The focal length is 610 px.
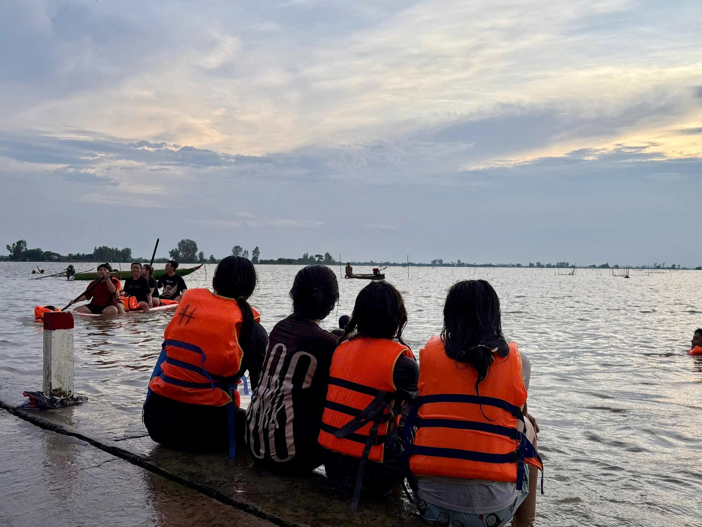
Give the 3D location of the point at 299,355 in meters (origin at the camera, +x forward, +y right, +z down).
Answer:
(4.12, -0.34, 0.62)

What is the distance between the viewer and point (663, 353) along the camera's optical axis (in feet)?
48.1

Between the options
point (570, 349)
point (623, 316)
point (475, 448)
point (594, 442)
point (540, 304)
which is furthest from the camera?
point (540, 304)

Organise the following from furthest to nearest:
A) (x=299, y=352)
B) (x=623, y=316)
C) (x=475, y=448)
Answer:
1. (x=623, y=316)
2. (x=299, y=352)
3. (x=475, y=448)

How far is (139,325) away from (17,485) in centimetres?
1318

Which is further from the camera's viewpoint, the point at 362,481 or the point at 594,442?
the point at 594,442

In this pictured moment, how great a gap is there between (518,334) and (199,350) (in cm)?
1608

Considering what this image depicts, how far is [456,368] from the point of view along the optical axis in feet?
11.3

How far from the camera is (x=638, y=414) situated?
8.18 metres

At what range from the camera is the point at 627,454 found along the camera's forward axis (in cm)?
625

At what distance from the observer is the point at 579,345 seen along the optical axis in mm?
16030

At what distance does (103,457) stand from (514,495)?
305 centimetres

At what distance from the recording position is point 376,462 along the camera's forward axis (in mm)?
3851

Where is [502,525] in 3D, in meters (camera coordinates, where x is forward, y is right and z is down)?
(3.60, 0.91, 1.58)

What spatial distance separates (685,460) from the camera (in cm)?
611

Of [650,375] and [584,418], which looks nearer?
[584,418]

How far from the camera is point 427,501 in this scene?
140 inches

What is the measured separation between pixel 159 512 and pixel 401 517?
1439mm

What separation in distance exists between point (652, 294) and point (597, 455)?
179 feet

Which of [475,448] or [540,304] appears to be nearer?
[475,448]

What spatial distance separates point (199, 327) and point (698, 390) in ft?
29.8

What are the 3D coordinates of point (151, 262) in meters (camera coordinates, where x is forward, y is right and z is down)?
(24.11, -7.69, -0.01)

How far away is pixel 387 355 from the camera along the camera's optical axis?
377cm
